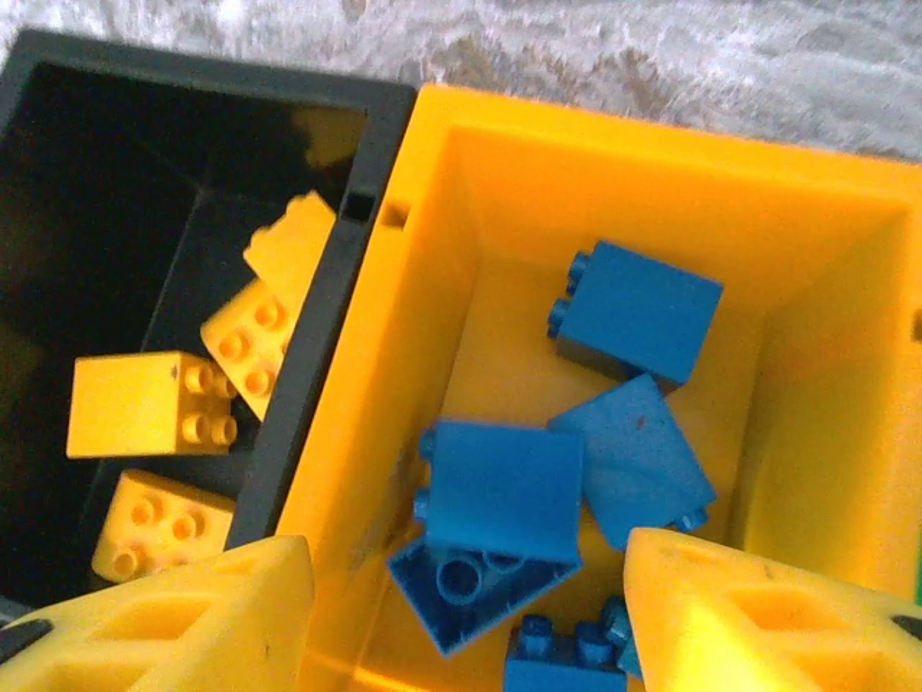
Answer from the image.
### Give me the depth of the yellow brick seen at (x=248, y=332). In centimeters, please.
The depth is 19.0cm.

### Is the yellow lego seen at (x=139, y=402) on the gripper's right or left side?
Left, no doubt.

### Right or left: which way to slide the gripper toward the yellow brick seen at (x=248, y=332)?
Hmm, left.

### How far must I push the gripper forward so the fingertips line up with the yellow lego seen at (x=139, y=402) (centimeters)?
8.4cm more.

